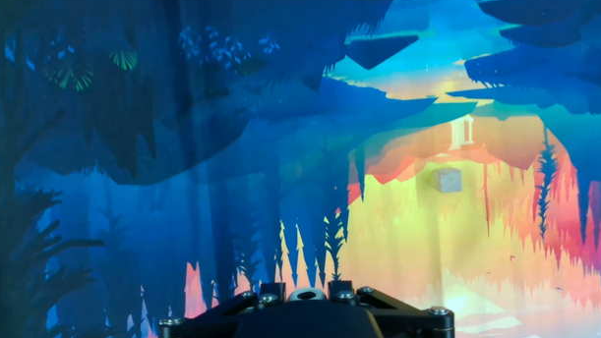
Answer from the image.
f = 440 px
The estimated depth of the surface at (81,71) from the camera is 46cm.
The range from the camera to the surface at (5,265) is 49cm.
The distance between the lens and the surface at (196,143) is 48cm.
